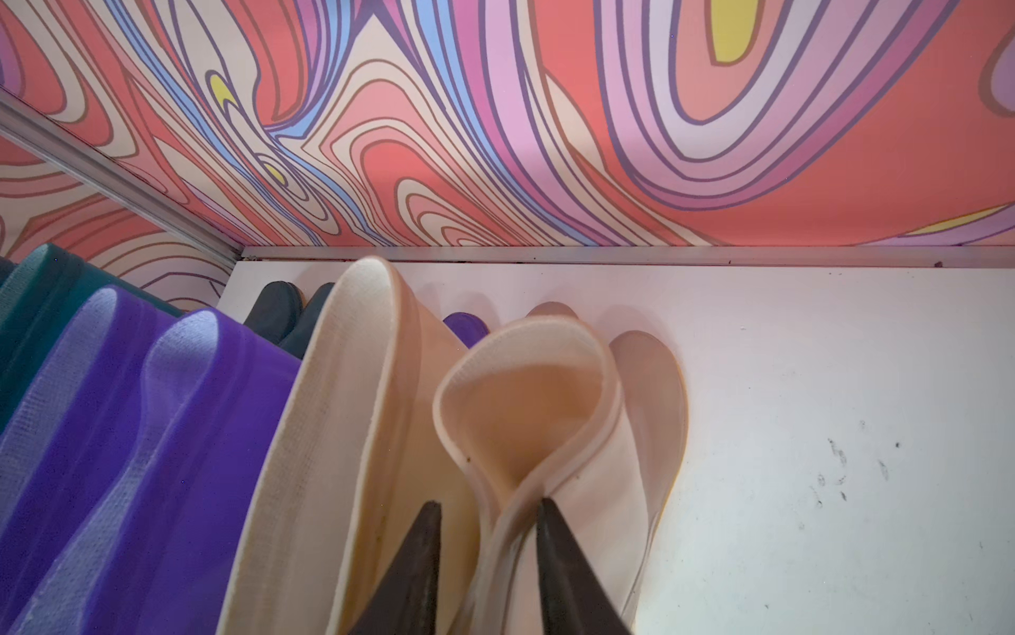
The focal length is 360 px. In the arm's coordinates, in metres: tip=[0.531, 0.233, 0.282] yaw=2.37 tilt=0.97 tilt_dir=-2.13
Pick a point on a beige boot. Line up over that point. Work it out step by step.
Beige boot: at (322, 565)
Spot straight below the gripper: (492, 520)
Gap right in the picture: about -0.071 m
Gap up in the picture: about -0.015 m
Picture right, in the arm's axes = (cos(yaw), sin(yaw)) = (cos(2.37), sin(2.37)) = (-0.717, 0.697)
Picture up, in the arm's axes = (-sin(yaw), cos(yaw)) = (-0.697, -0.717)
Move = gap right * picture right + gap up * picture up = -0.071 * (-0.717, 0.697) + (-0.015) * (-0.697, -0.717) = (0.061, -0.039) m
Target = tip + move = (0.531, 0.233) + (0.061, -0.039) = (0.592, 0.194) m
Distance to move = sqrt(0.061^2 + (-0.039)^2) = 0.072 m
Lined up before the move (within 0.02 m)? 0.072 >= 0.02, so no
